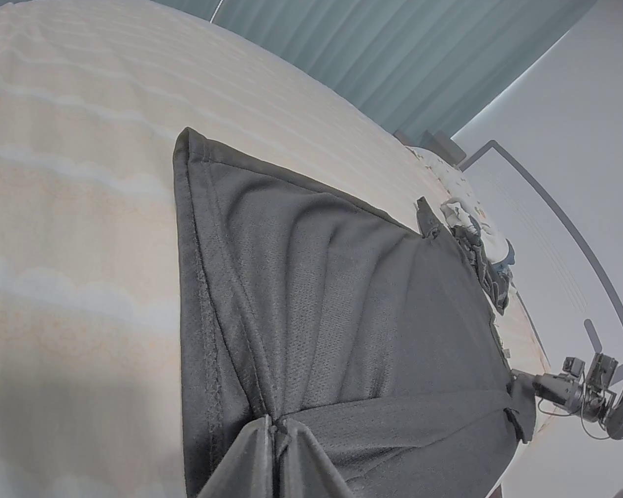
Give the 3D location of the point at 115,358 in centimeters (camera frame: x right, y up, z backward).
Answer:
(-7.4, -4.0, -7.4)

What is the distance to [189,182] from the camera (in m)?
0.157

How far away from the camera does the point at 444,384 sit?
0.686 ft

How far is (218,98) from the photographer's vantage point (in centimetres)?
29.1

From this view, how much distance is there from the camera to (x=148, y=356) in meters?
0.083

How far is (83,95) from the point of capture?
148 millimetres

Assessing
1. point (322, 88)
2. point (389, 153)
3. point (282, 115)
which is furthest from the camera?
point (322, 88)

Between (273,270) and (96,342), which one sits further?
(273,270)

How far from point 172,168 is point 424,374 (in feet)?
0.834

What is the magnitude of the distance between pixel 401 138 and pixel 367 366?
1.923m

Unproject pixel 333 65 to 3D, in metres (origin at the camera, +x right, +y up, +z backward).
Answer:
(0.157, 1.088, -1.385)

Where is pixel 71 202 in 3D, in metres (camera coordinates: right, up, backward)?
(-0.120, 0.029, -0.097)

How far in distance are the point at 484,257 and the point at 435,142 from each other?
145.5 cm

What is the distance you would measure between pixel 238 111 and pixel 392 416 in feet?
1.141

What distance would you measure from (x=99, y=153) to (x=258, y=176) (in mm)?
120

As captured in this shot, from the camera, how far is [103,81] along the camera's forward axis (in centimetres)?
17.5

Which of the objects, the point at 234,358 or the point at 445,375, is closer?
the point at 234,358

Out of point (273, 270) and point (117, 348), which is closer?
point (117, 348)

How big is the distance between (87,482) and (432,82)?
209.3 cm

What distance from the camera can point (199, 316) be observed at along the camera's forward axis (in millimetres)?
107

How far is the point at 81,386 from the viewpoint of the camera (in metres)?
0.059

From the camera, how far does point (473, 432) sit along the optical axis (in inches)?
7.89

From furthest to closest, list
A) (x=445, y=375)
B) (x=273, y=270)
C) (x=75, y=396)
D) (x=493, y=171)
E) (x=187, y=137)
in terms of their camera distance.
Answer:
(x=493, y=171) → (x=445, y=375) → (x=187, y=137) → (x=273, y=270) → (x=75, y=396)
